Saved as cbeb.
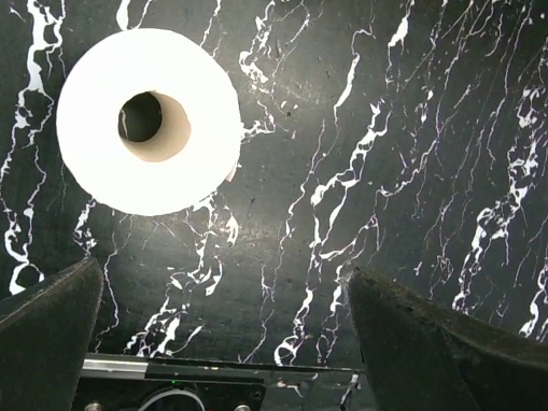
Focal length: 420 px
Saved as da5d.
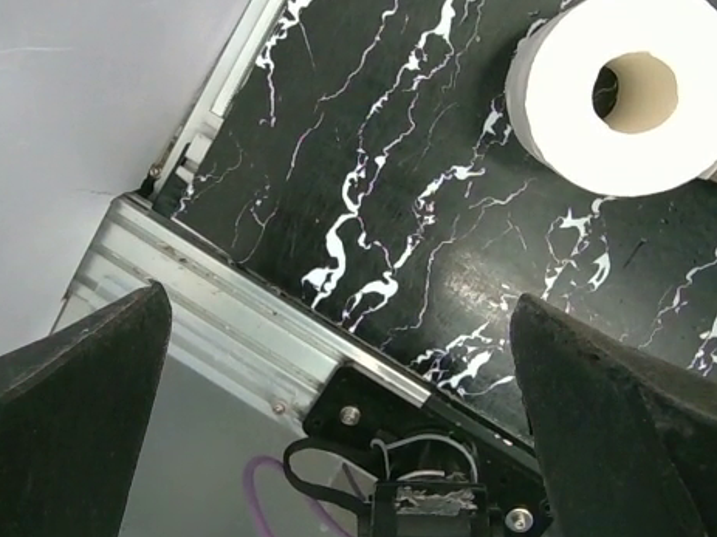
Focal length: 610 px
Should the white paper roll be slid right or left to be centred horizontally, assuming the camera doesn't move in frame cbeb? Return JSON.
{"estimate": "right"}
